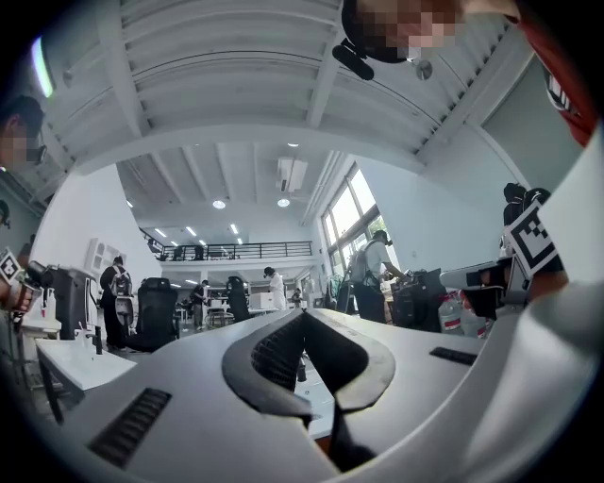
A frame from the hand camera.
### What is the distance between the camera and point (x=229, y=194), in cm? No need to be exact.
673 centimeters

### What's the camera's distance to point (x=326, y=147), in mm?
1556 millimeters

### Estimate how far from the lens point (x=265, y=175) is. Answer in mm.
6137 millimeters

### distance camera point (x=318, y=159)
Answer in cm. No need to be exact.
540 centimeters

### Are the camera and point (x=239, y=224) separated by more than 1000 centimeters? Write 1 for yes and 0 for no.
0

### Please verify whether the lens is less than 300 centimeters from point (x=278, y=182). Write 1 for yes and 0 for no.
0

